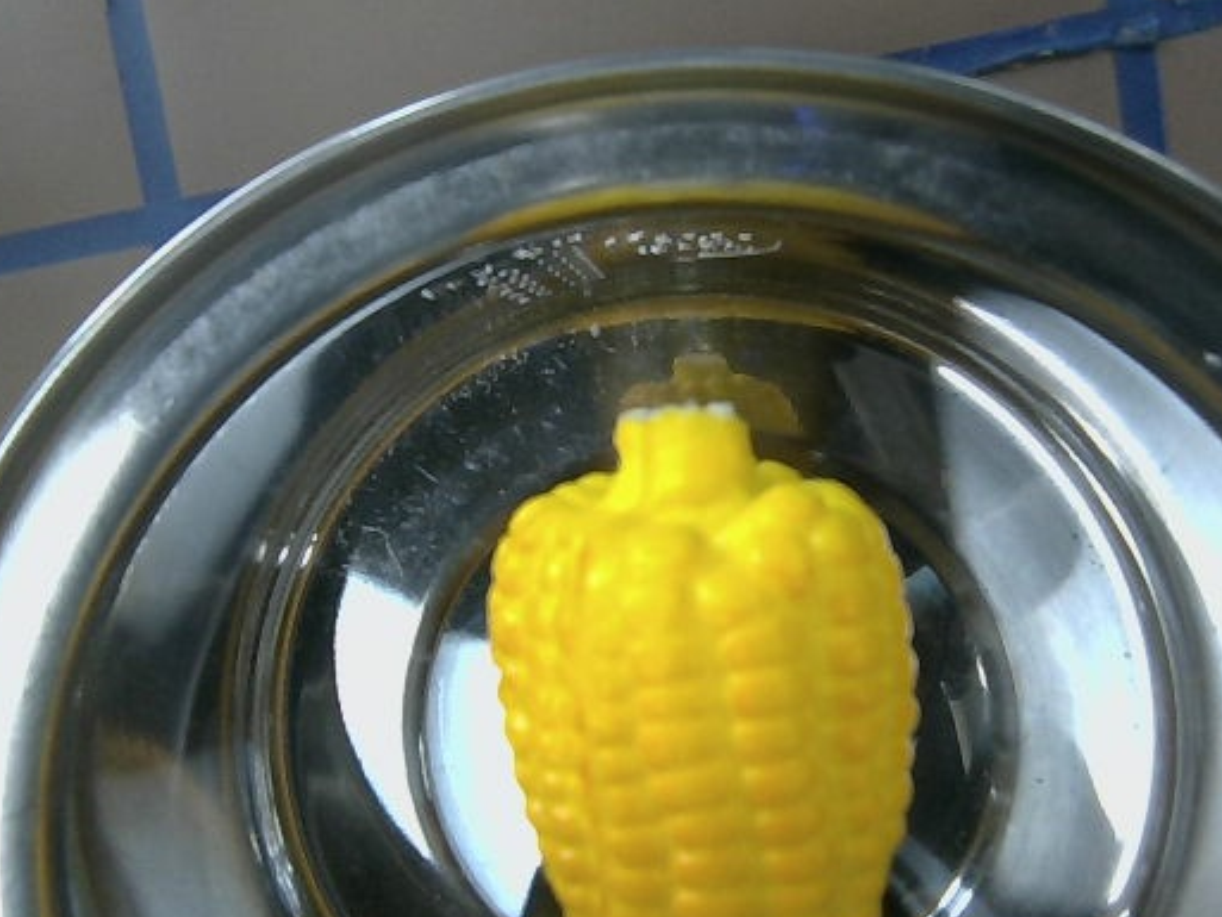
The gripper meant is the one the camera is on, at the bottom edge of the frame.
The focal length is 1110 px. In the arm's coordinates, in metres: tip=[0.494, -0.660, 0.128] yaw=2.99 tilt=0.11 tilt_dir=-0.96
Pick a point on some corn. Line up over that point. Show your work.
Corn: pixel (699, 618)
Spot straight below the gripper: (699, 889)
Error right in the picture ~ 0.000 m
Error up in the picture ~ 0.045 m
Picture right, in the arm's axes = (cos(yaw), sin(yaw)) = (cos(2.99), sin(2.99)) = (-0.989, 0.151)
Picture up, in the arm's axes = (-sin(yaw), cos(yaw)) = (-0.151, -0.989)
Move = error right * picture right + error up * picture up = 0.000 * (-0.989, 0.151) + 0.045 * (-0.151, -0.989) = (-0.007, -0.045) m
Goal = tip + move = (0.494, -0.660) + (-0.007, -0.045) = (0.487, -0.705) m
Distance to move = sqrt((-0.007)**2 + (-0.045)**2) = 0.046 m
Already lined up (within 0.02 m)? 0.046 >= 0.02, so no
